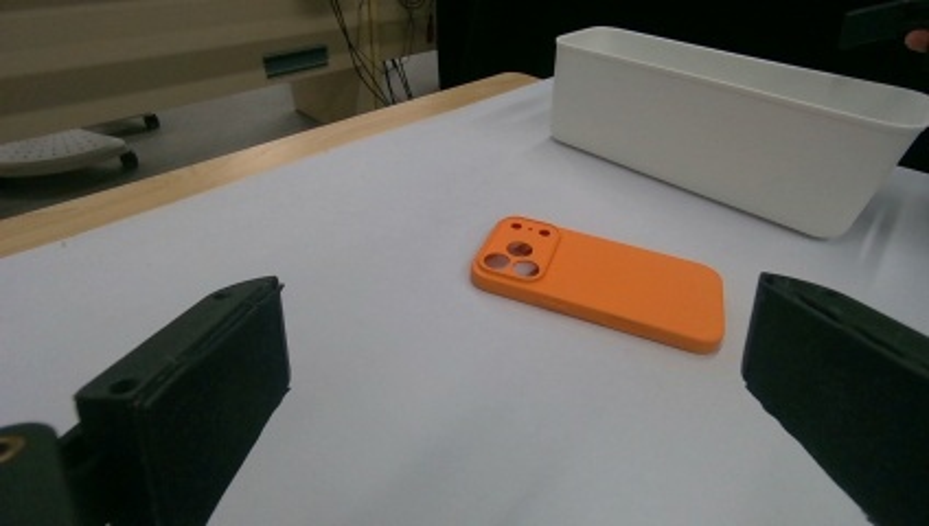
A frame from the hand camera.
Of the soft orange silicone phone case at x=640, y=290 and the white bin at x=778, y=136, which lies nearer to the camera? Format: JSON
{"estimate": "soft orange silicone phone case"}
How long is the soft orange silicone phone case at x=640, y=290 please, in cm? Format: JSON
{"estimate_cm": 14.8}
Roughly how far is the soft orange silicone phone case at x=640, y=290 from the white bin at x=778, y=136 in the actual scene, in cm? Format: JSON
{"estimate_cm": 16.7}
